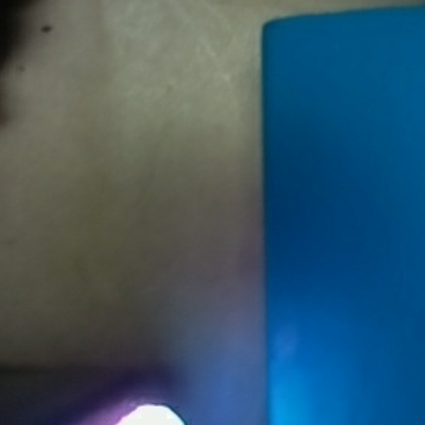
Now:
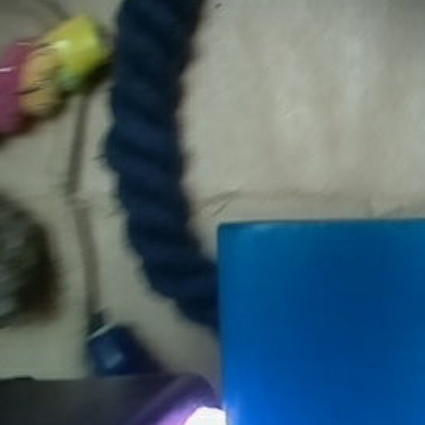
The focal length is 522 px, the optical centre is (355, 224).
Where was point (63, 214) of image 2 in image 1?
out of view
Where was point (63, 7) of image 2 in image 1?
out of view
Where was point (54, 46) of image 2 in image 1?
out of view
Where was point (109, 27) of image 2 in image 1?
out of view
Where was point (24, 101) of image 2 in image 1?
out of view
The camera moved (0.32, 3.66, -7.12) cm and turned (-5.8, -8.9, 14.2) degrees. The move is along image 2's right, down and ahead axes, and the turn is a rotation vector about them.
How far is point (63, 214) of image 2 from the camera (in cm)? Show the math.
In image 1: out of view, so can't triangulate
Depth ~ 13.6 cm
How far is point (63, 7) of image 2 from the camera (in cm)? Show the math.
In image 1: out of view, so can't triangulate
Depth ~ 12.9 cm
